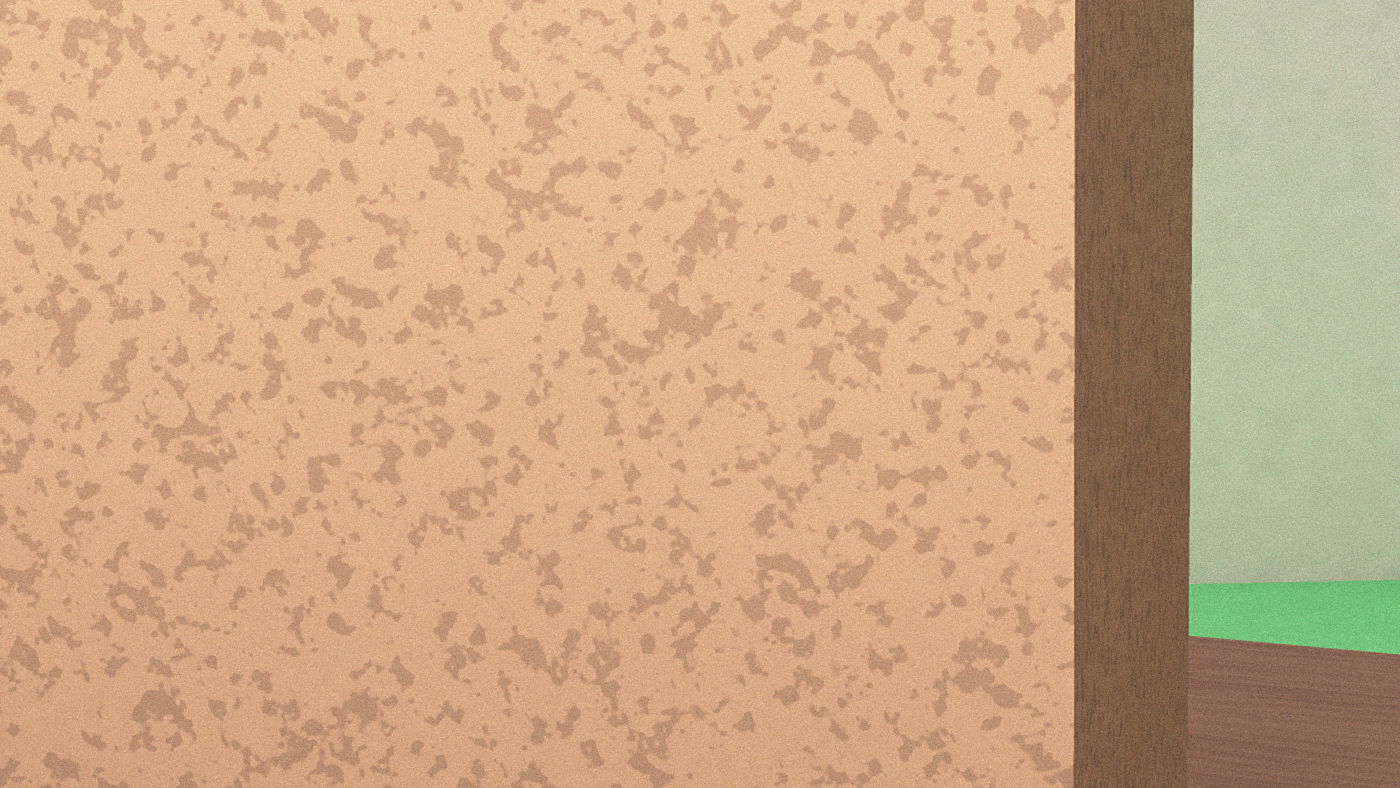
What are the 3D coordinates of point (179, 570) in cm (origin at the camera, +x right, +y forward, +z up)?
(-6.8, 42.1, -2.3)

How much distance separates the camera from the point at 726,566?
16.00 inches

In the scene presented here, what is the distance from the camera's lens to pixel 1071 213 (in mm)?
389

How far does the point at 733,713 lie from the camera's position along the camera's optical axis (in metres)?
0.410

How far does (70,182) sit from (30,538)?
0.048m

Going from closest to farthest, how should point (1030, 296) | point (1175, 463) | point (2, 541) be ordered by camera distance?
1. point (1030, 296)
2. point (2, 541)
3. point (1175, 463)

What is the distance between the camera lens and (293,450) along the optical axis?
1.361 ft

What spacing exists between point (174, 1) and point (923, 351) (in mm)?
104

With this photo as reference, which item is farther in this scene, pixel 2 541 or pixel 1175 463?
pixel 1175 463

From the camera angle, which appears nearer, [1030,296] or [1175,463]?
[1030,296]

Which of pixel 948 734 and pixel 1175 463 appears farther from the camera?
pixel 1175 463

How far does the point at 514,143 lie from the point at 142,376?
0.059 meters

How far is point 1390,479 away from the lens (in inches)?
158.90

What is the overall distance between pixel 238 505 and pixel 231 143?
1.86 inches

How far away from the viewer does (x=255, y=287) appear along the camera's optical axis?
41.1cm

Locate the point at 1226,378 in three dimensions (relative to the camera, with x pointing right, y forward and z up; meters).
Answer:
(0.656, 4.012, 0.019)

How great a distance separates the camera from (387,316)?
1.341 feet

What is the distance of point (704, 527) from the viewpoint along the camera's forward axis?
40.6 cm

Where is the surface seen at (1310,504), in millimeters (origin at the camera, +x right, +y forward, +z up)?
(766, 4043, -139)

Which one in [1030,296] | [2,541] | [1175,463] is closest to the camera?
[1030,296]

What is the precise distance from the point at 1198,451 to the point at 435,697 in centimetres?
367.2

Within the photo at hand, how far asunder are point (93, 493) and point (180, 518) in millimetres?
12

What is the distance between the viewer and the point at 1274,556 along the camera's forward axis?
4.056 meters
